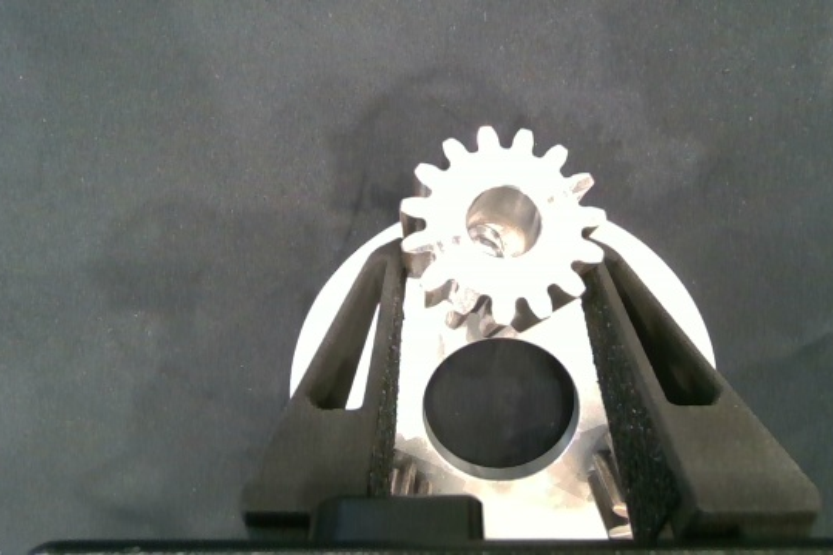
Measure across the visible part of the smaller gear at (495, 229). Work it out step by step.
Actual span ≈ 4.2 cm
Opposite edges: (413, 276), (588, 176)
Apparent span = √((588 − 413)² + (276 − 176)²) = 202 px
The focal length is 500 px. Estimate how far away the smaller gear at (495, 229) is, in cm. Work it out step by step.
Distance from the camera = focal length × actual span / apparent span = 500 × 4.2 / 202 = 10.4 cm
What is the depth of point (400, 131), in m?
0.15
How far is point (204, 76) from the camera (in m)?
0.15
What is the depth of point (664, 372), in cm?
8.9
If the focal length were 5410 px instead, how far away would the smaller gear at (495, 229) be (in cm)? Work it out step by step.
Distance from the camera = focal length × actual span / apparent span = 5410 × 4.2 / 202 = 112.5 cm
